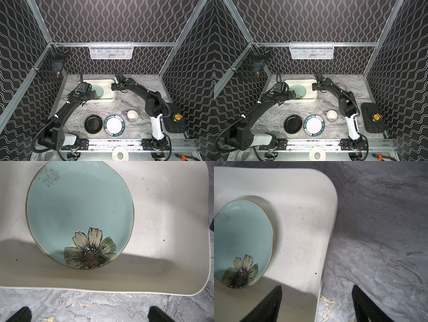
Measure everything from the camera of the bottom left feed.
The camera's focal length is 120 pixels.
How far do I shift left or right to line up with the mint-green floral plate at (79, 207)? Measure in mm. 20mm left
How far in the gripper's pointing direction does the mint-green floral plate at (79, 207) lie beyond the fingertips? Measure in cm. Around 17.7cm
